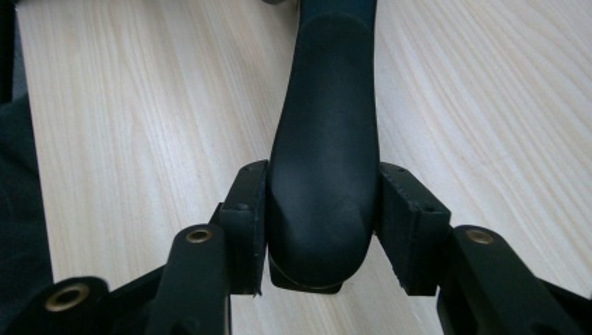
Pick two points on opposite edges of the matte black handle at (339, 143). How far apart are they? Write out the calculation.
Actual size ~ 3.5 cm
Edges: (276, 141), (378, 145)
Size in the image = sqrt((378 - 276)**2 + (145 - 141)**2) = 102 px
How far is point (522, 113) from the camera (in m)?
0.199
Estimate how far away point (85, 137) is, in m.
0.204
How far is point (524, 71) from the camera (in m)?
0.208
